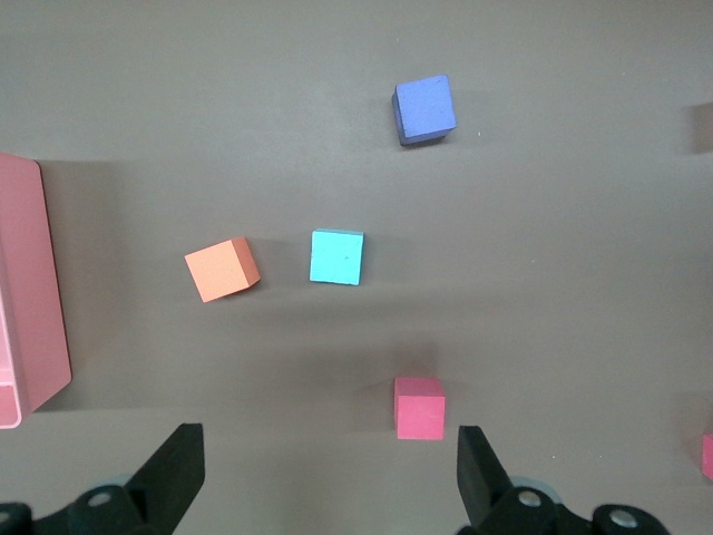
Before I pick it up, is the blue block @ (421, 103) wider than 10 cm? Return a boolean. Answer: False
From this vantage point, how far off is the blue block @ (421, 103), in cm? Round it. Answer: Around 48 cm.
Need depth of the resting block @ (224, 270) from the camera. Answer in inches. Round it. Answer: Around 20 in.
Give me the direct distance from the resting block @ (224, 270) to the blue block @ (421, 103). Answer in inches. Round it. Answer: Around 12 in.
